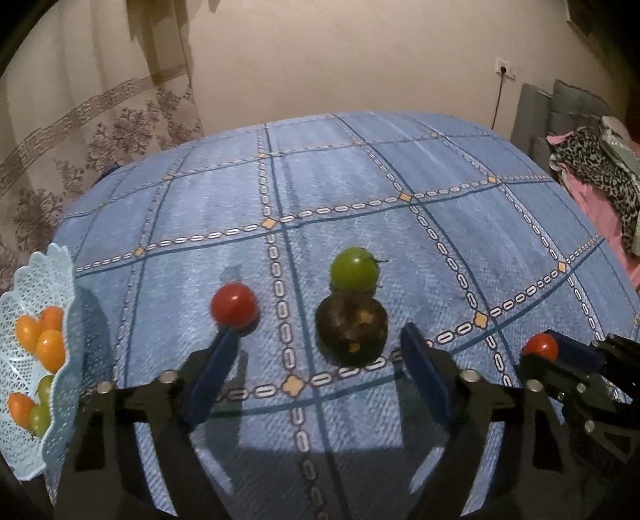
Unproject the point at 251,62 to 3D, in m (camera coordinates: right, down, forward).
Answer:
(-0.258, -0.772, 0.692)

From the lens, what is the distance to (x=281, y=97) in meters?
0.82

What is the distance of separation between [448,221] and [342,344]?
0.15 metres

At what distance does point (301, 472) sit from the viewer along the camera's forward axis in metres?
0.09

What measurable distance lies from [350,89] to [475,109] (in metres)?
0.69

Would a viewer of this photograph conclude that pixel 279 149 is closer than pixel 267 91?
Yes

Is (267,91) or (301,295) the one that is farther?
(267,91)

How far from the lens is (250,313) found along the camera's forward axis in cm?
13.6

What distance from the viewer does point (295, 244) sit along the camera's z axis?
0.606 feet

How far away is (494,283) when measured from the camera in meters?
0.15

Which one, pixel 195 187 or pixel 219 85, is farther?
pixel 219 85

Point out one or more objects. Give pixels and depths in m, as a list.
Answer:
- dark wrinkled fruit [352,330]: 0.116 m
- green tomato [355,269]: 0.140 m

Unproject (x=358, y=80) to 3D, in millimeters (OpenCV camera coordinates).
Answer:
(168, -751, 802)

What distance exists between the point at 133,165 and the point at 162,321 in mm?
372

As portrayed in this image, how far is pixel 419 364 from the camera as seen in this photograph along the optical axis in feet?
0.28

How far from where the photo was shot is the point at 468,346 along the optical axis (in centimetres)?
12.6

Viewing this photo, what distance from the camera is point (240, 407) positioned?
0.367 ft

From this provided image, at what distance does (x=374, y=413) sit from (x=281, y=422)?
4.8 centimetres
